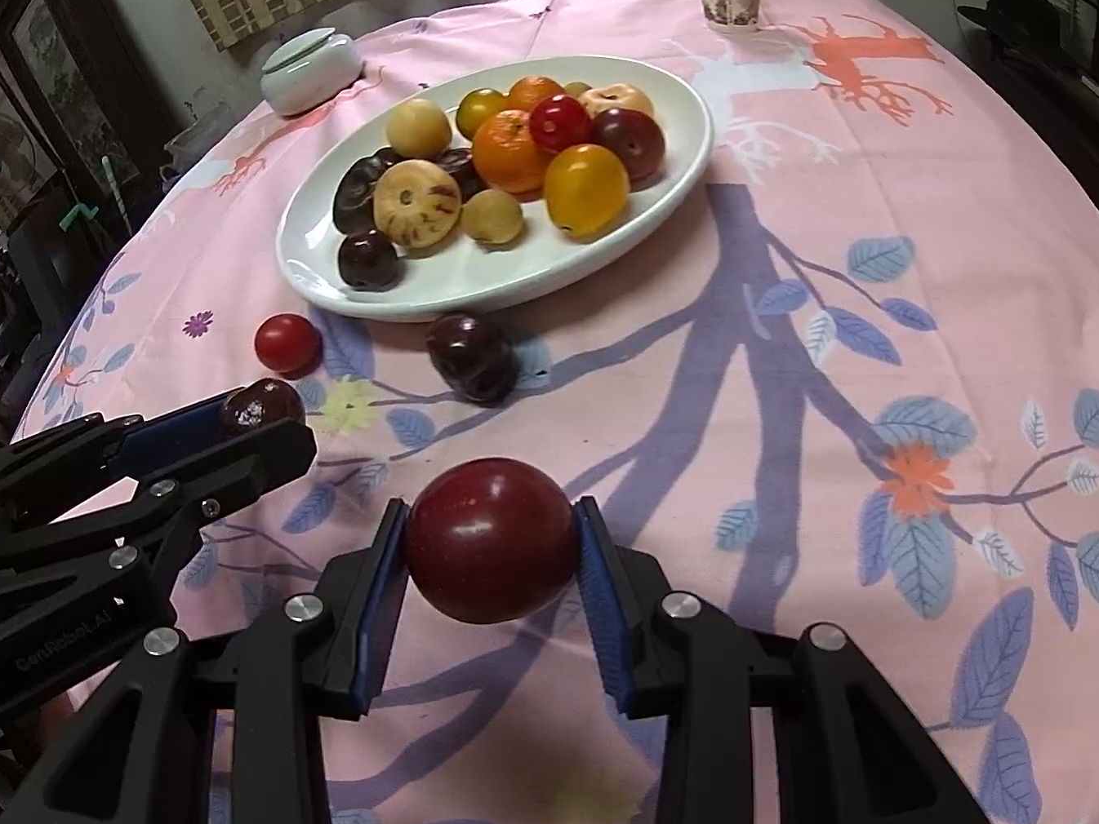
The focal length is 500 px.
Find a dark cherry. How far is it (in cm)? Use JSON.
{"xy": [471, 355], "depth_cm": 17.7}
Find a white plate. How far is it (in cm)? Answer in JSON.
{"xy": [458, 277], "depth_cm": 23.7}
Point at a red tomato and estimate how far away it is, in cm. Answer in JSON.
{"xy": [558, 122], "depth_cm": 20.7}
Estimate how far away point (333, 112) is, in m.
0.462
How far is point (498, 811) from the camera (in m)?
0.104
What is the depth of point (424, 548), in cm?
10.4
